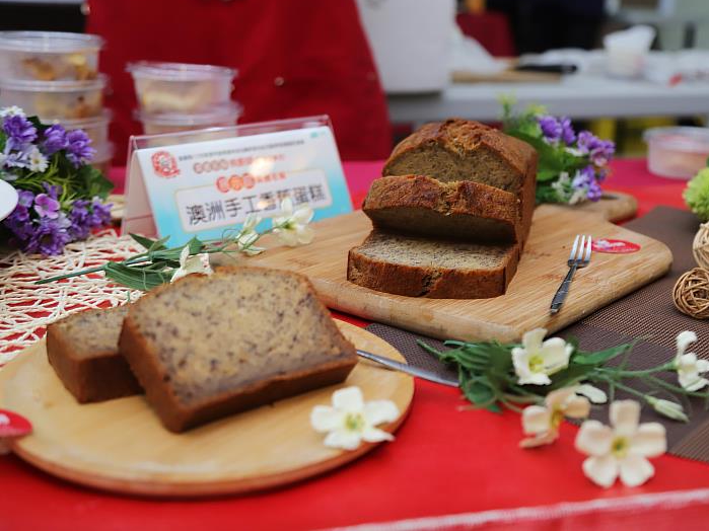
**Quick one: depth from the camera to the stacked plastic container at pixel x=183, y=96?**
approx. 110.6 cm

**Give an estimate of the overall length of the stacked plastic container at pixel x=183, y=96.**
approx. 9.8 cm

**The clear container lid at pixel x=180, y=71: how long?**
approx. 9.8 cm

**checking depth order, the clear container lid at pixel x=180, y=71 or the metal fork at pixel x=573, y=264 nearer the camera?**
the metal fork

